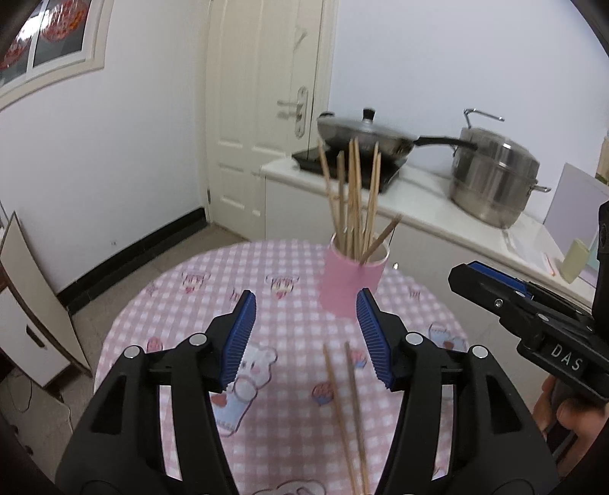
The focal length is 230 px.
How far is the surface at (x=404, y=367) from where the picture was taken?
=> 7cm.
dist the surface at (x=227, y=164) to the surface at (x=322, y=227)?
=> 106cm.
Depth-wise, which is further back, the surface at (x=374, y=403) or the surface at (x=321, y=272)?
=> The surface at (x=321, y=272).
What depth does the camera see the surface at (x=227, y=164) at?
=> 141cm.
Check whether the surface at (x=433, y=209) lies at a greater depth than the surface at (x=267, y=109). Reply YES or NO.
=> NO.
The surface at (x=322, y=227) — depth?
=> 61cm.
